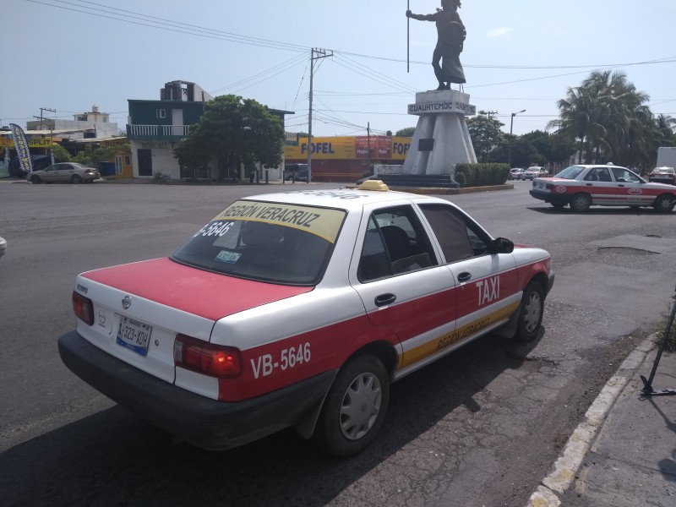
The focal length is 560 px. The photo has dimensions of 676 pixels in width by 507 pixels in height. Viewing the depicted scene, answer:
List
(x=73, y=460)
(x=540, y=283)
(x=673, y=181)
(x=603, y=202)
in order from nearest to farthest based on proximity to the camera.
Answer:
(x=73, y=460) → (x=540, y=283) → (x=603, y=202) → (x=673, y=181)

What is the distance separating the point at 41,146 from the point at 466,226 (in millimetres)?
53134

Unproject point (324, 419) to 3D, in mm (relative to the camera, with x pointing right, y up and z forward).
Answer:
(-81, -967, 3234)

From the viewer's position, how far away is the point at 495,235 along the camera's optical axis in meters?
13.2

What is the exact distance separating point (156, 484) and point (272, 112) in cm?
5207

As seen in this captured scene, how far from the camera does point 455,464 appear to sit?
137 inches

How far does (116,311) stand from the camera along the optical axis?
336cm

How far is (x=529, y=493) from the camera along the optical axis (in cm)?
320

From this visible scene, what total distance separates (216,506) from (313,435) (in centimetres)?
66

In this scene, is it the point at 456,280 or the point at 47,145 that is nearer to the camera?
the point at 456,280

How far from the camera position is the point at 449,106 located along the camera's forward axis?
3359cm

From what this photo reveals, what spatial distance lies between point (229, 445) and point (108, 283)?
4.69 ft

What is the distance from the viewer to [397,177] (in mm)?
34438

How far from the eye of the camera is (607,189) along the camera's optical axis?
1825cm

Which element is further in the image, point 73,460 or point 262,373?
point 73,460

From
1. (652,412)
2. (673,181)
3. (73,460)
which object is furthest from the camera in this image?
(673,181)

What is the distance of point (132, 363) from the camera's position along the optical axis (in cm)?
321

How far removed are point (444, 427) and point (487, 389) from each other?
0.84 m

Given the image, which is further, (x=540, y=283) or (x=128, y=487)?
(x=540, y=283)

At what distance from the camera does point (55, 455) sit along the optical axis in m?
3.43

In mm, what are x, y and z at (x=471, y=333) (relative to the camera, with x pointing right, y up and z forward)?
(1091, -655, 4555)

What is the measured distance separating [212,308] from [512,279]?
306 cm

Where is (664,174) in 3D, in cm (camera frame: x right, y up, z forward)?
(1907, 461, 3244)
